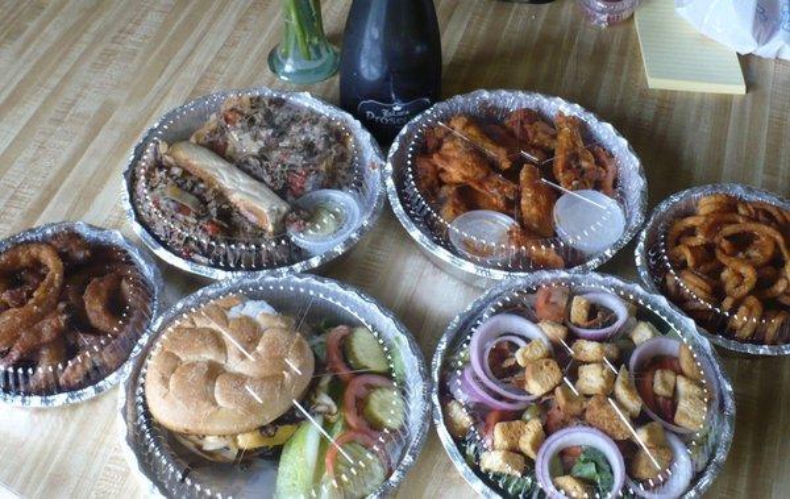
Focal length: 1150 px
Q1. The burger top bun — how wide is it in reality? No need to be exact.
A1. 12 centimetres.

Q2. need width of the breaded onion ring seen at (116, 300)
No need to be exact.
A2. 5 centimetres.

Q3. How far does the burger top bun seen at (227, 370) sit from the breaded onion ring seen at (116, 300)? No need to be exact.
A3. 13 centimetres.

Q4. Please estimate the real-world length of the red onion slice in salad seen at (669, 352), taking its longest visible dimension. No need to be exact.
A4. 8 centimetres.

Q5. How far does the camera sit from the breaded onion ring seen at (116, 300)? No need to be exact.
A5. 91 centimetres.

